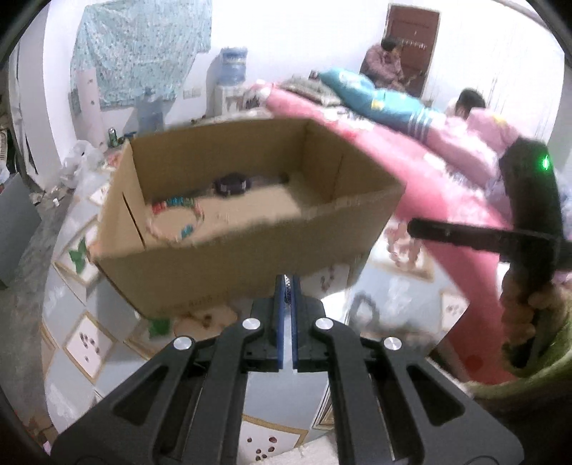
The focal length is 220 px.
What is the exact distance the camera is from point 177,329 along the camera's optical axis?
0.187 metres

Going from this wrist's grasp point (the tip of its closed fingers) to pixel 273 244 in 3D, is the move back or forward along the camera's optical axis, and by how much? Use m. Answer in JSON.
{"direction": "forward", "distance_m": 0.046}

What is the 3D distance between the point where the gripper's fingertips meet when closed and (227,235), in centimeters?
5.2

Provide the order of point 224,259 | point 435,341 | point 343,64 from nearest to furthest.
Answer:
point 224,259
point 435,341
point 343,64

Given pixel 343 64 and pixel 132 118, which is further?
pixel 343 64

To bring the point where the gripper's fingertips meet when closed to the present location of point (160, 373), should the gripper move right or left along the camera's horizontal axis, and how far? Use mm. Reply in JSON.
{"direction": "left", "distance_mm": 42}

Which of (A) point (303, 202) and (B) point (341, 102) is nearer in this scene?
(A) point (303, 202)

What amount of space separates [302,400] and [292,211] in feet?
0.836

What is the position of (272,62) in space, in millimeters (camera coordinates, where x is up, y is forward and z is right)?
(1695, 1785, -148)

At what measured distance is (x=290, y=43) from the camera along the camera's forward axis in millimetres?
1698

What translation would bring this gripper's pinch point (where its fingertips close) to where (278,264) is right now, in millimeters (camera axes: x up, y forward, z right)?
(0, 74, -8)

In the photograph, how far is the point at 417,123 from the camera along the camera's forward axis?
1.946ft

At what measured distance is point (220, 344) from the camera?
6.6 cm

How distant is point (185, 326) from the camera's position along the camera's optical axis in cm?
19.2

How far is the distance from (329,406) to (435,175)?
0.544 meters

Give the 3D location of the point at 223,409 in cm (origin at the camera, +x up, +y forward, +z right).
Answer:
(-4.7, 4.0, -1.6)

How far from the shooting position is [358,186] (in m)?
0.295

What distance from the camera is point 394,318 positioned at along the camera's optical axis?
0.226 metres

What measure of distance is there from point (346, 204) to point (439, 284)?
0.733 ft

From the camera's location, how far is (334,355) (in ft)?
0.206

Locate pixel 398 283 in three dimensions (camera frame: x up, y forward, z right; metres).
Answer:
(-0.075, 0.263, 0.150)

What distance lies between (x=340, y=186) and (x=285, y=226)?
19.2 cm

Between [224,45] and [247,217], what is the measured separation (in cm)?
212.3

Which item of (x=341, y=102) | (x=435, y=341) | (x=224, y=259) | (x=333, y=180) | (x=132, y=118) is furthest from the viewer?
(x=132, y=118)

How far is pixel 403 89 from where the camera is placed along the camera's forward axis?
1322mm

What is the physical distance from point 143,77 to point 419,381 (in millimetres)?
2278

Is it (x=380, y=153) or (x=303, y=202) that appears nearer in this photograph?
(x=303, y=202)
